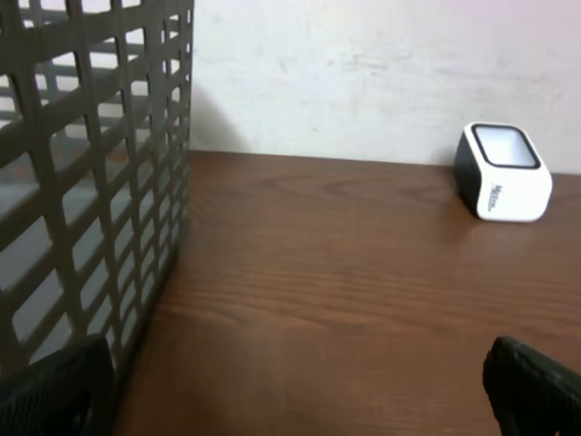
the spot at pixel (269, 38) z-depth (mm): 491
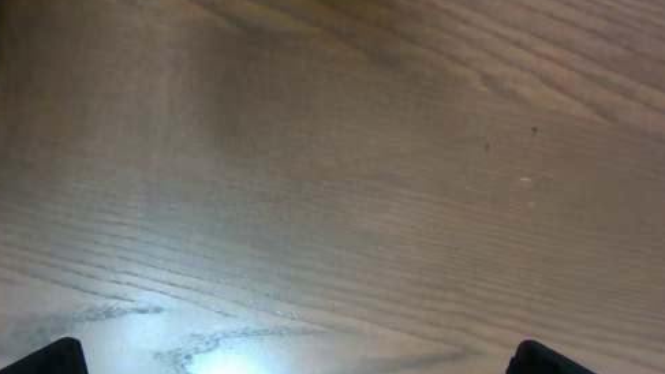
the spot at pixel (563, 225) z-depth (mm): 341
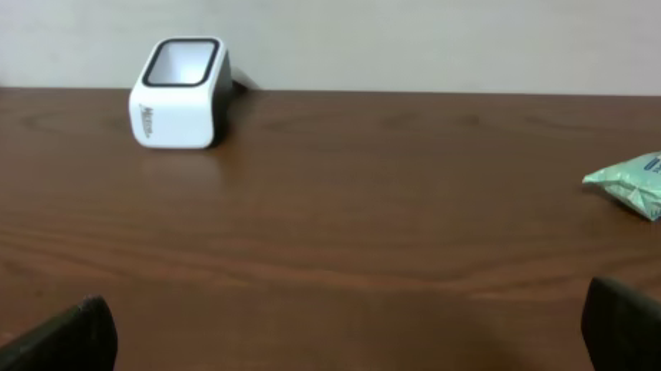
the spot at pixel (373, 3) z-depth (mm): 546
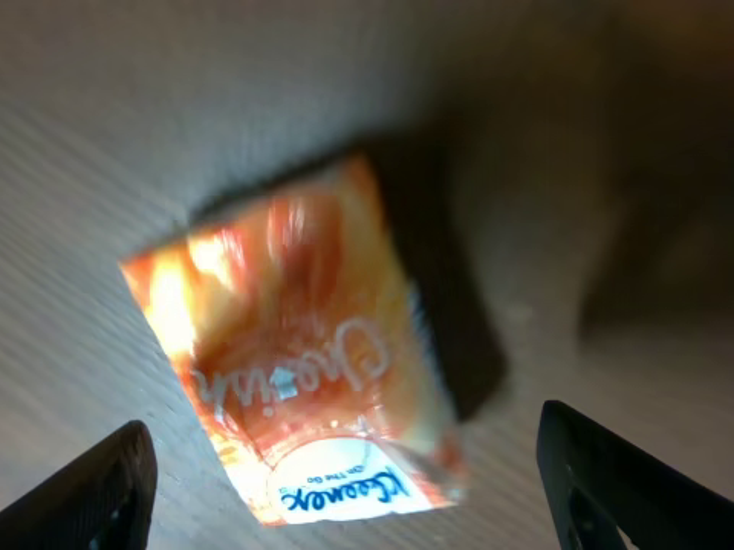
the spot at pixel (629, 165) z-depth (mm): 103
